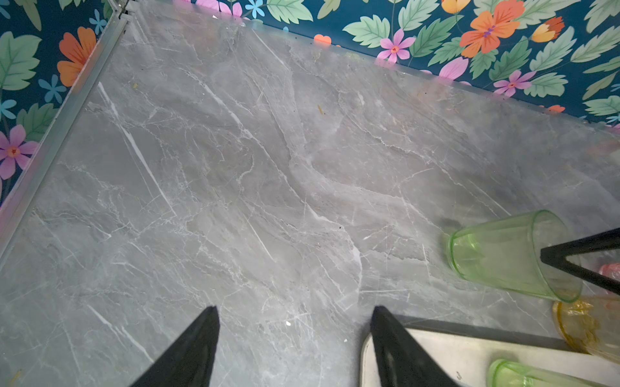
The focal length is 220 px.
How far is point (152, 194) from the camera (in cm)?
26.4
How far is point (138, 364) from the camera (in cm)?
21.7
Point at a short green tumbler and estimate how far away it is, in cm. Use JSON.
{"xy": [494, 250], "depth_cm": 23.5}
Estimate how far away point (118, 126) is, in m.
0.281
